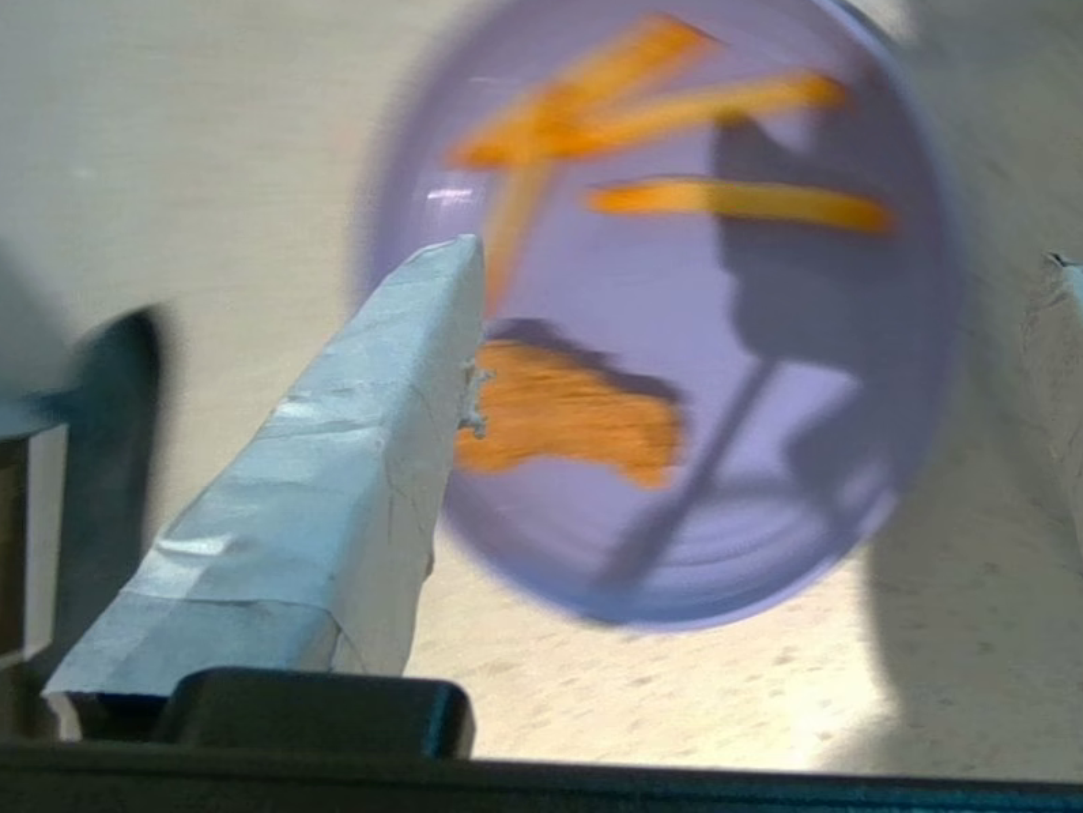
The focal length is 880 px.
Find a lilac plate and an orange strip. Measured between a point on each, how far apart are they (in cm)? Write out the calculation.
Lilac plate: pixel (782, 324), depth ≈ 27.8 cm
Orange strip: pixel (679, 195), depth ≈ 29.1 cm
Offset in the image plane ≈ 5.4 cm
Depth offset = 29.1 - 27.8 = 1.3 cm
Total distance = √(offset in the image plane² + depth offset²) = √(5.4² + 1.3²) = 5.6 cm
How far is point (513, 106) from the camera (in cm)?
31.1
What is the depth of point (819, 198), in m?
0.272
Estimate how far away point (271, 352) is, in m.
0.368
